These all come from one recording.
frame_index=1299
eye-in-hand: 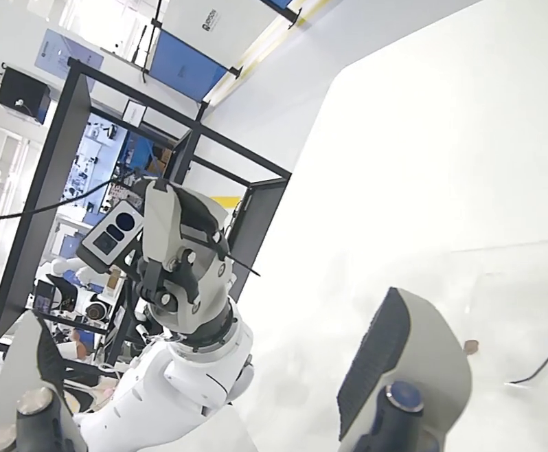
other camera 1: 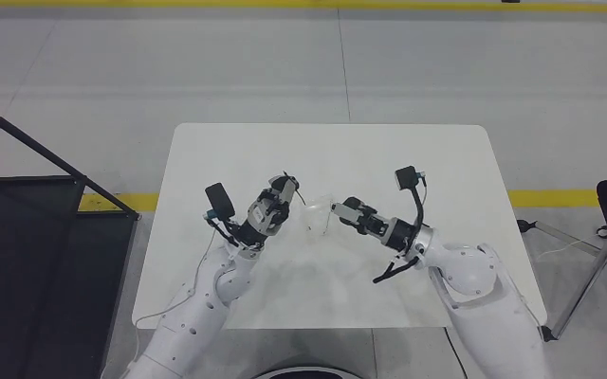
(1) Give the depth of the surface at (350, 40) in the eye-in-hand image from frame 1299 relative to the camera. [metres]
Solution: 2.12
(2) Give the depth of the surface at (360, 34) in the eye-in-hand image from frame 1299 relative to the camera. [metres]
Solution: 2.05
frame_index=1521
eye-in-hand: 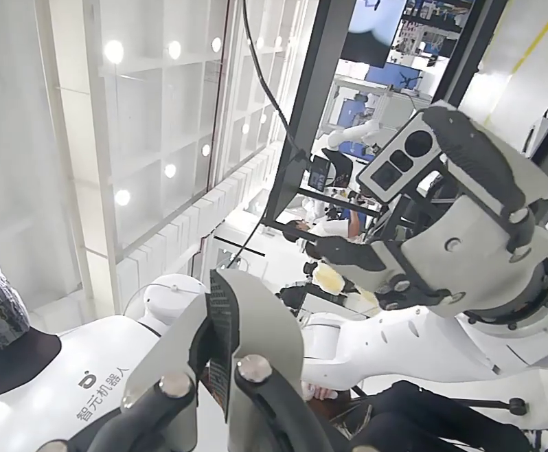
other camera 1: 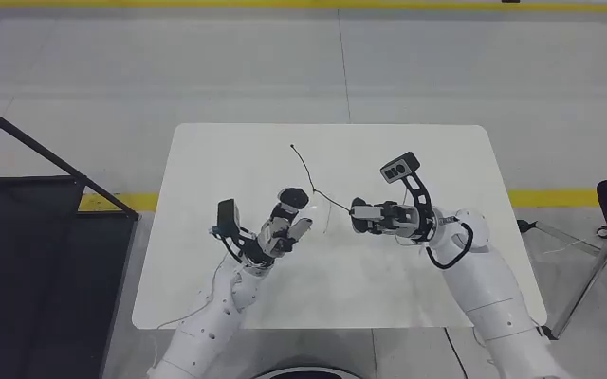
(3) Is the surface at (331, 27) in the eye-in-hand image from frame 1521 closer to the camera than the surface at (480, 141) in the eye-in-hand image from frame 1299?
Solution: No.
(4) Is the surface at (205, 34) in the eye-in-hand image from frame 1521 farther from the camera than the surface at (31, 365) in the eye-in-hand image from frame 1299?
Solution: Yes.
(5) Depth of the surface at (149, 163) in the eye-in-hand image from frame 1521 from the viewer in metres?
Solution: 4.07
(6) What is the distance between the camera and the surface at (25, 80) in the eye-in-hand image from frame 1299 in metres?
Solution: 2.68
